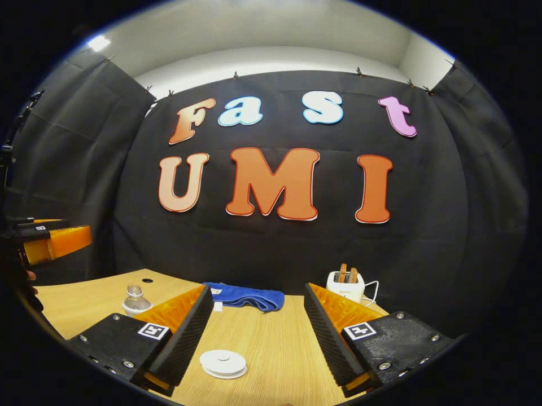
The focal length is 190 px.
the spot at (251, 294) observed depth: 21.6 in.
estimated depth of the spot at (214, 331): 13.8 in.
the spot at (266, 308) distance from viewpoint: 19.8 in.
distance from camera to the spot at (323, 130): 26.8 in.
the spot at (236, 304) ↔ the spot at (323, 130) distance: 33.1 in.
